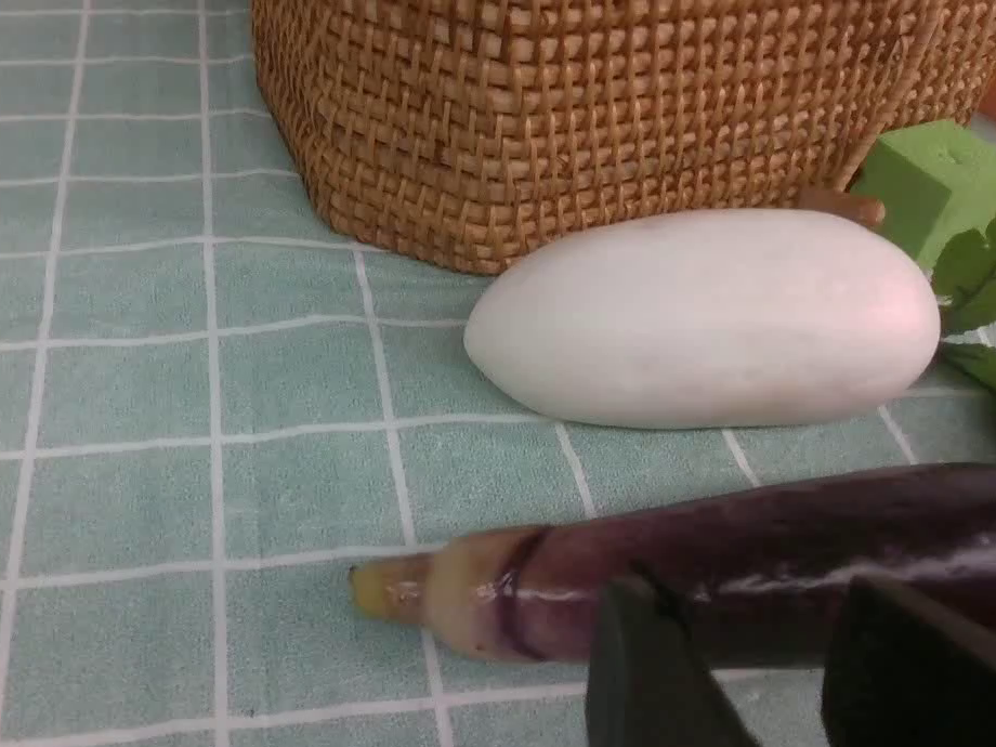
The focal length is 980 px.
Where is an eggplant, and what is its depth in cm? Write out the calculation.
Location: (810, 532)
Edge pixels: (698, 499), (720, 666)
Span in pixels = √((720 - 698)² + (666 - 499)²) = 168 px
Physical span ≈ 3.8 cm
Distance = focal length × physical span / span in pixels = 980 × 3.8 / 168 = 22.2 cm
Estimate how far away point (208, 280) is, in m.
0.306
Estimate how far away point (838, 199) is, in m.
0.329
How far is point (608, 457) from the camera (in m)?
0.268
